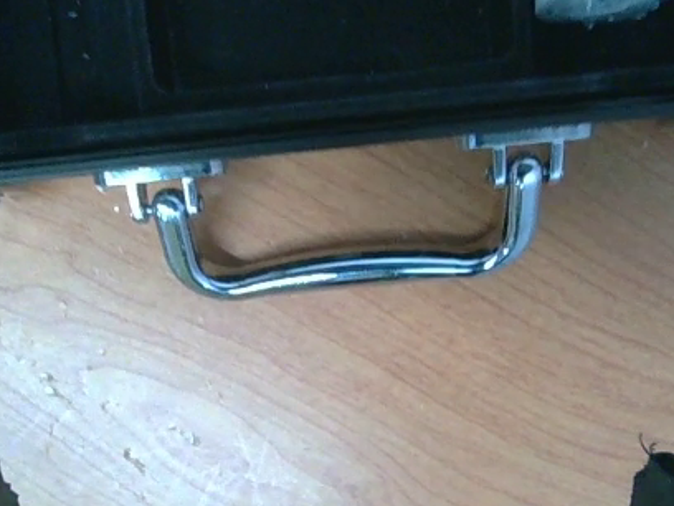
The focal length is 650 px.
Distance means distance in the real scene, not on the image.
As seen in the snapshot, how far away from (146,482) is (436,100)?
14.6 centimetres

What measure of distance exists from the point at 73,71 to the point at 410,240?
0.362 feet

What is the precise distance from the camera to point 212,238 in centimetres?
19.6

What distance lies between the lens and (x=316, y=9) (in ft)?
0.61

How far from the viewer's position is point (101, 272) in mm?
197

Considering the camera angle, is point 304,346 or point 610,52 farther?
point 304,346

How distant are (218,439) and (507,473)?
0.09 meters

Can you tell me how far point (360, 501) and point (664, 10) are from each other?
166 mm

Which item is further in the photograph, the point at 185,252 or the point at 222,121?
the point at 185,252

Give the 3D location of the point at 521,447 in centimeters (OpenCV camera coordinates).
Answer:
(5.8, 6.1, 20.4)

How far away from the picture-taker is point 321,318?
7.84 inches

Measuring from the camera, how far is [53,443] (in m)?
0.20

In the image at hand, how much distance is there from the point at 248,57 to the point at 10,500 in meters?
0.13

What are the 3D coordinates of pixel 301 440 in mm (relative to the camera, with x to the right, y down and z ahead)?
(-11, 59, 203)

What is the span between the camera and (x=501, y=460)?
0.20 metres

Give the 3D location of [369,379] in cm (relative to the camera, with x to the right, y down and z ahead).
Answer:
(1.0, 3.9, 20.1)

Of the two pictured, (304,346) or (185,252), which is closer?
(185,252)

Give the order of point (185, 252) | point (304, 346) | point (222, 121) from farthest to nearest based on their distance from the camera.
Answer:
point (304, 346) → point (185, 252) → point (222, 121)

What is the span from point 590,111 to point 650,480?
0.10 metres

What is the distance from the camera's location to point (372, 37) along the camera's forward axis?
0.18 m

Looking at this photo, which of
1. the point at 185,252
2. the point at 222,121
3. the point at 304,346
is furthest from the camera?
the point at 304,346

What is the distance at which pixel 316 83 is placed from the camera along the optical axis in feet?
0.58

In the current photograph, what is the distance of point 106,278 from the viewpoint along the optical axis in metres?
0.20
